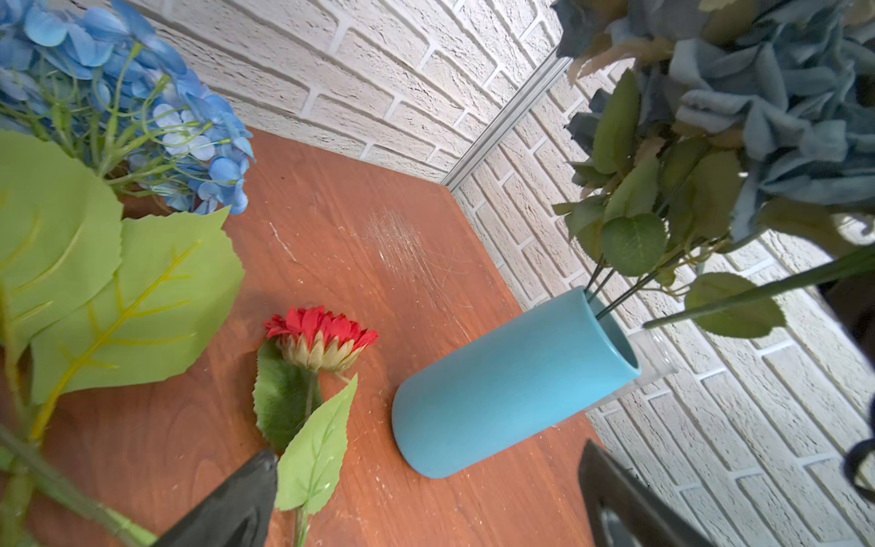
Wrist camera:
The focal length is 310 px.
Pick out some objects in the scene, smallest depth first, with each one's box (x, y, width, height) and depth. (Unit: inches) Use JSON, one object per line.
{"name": "blue hydrangea flower", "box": [0, 0, 253, 214], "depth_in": 8.2}
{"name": "blue vase", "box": [392, 287, 249, 192], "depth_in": 8.8}
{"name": "red artificial flower", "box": [265, 306, 114, 66], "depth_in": 9.7}

